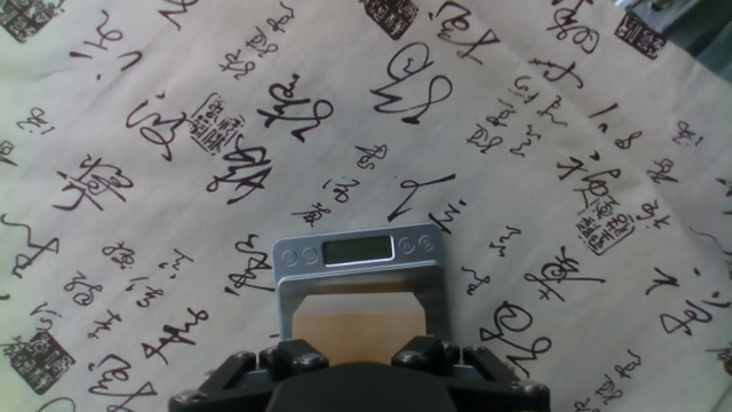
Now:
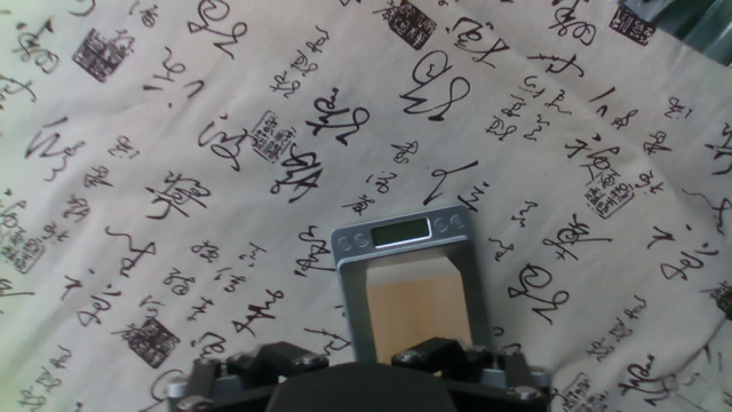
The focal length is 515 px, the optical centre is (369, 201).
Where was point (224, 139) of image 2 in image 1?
[158, 121]
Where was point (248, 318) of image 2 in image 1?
[162, 341]
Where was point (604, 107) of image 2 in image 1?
[604, 125]
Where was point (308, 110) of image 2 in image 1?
[261, 97]
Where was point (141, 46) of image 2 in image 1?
[73, 6]
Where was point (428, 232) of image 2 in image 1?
[390, 253]
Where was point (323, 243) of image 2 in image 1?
[263, 256]
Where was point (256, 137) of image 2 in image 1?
[196, 123]
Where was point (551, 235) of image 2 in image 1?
[535, 269]
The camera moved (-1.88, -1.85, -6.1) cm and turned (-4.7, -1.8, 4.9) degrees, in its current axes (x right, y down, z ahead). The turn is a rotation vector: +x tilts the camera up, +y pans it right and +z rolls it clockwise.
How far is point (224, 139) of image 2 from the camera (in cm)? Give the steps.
Same point in image 1: (158, 121)
Lens distortion: small
Corrected for the turn = (158, 121) rotated by (4.7, 1.8, -4.9) degrees = (166, 96)
Parallax in x = 166 - 224 = -58 px
Pixels from centre = 166 - 369 = -203 px
Depth = (focal length × move right - pixels from centre × move ahead) / parallax = (515 × (-1.88) - (-203) × (-6.1)) / (-58) = (-968.2 - 1238.3) / (-58) = -2206.5 / (-58) = 38.0 cm
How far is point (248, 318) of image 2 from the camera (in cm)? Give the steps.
Same point in image 1: (162, 341)
Lens distortion: small
Corrected for the turn = (162, 341) rotated by (4.7, 1.8, -4.9) degrees = (195, 311)
Parallax in x = 195 - 248 = -53 px
Pixels from centre = 195 - 369 = -174 px
Depth = (focal length × move right - pixels from centre × move ahead) / parallax = (515 × (-1.88) - (-174) × (-6.1)) / (-53) = (-968.2 - 1061.4) / (-53) = -2029.6 / (-53) = 38.3 cm
